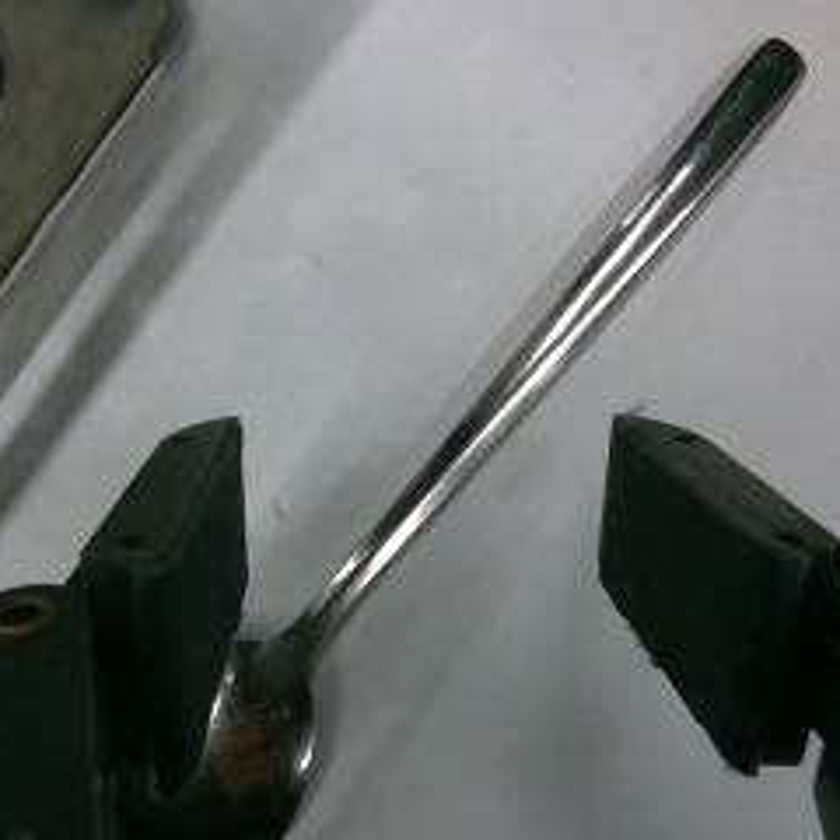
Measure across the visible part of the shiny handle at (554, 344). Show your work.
True size: about 13.4 cm
Opposite edges: (305, 653), (794, 49)
Apparent size = sqrt((794 - 305)^2 + (653 - 49)^2) = 777 px
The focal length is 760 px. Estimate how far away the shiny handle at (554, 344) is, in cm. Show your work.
Depth = focal length * true size / apparent size = 760 * 13.4 / 777 = 13.1 cm
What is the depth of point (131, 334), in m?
0.13
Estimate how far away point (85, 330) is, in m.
0.13
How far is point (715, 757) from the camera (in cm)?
12.8
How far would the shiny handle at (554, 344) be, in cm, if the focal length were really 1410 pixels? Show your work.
Depth = focal length * true size / apparent size = 1410 * 13.4 / 777 = 24.3 cm
